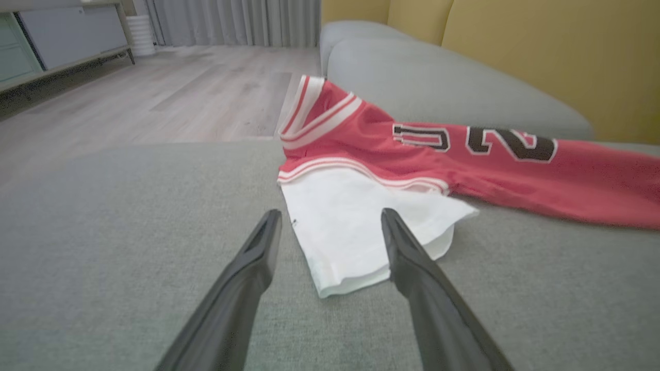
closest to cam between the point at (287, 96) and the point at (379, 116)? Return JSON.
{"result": "point at (379, 116)"}
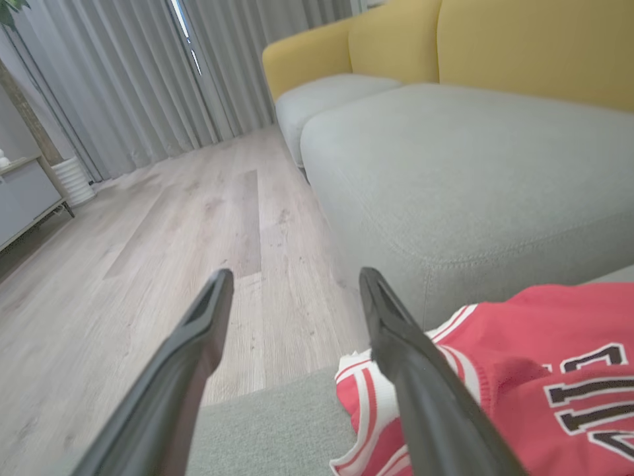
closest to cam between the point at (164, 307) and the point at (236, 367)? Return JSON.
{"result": "point at (236, 367)"}
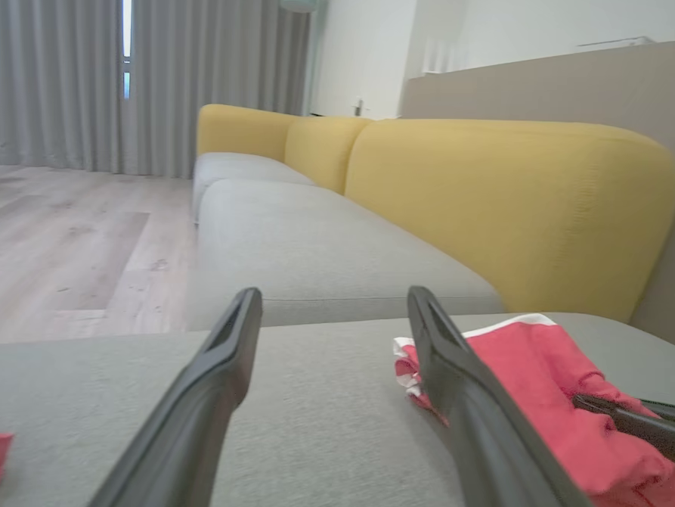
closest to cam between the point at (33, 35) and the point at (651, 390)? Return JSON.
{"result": "point at (651, 390)"}
